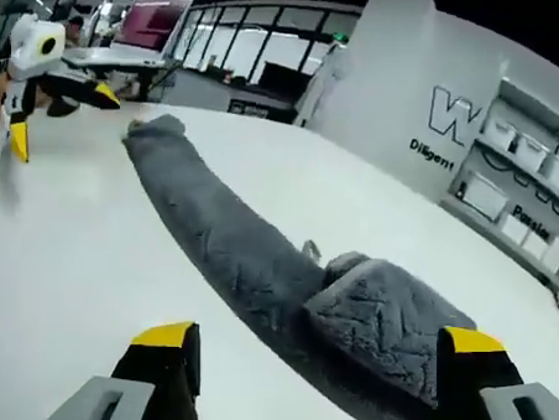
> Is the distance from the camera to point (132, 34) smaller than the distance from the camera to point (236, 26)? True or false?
True.
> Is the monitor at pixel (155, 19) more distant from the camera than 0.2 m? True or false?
True.
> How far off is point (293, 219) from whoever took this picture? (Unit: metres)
0.37
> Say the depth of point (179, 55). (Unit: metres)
5.56
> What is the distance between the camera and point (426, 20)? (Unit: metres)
1.93
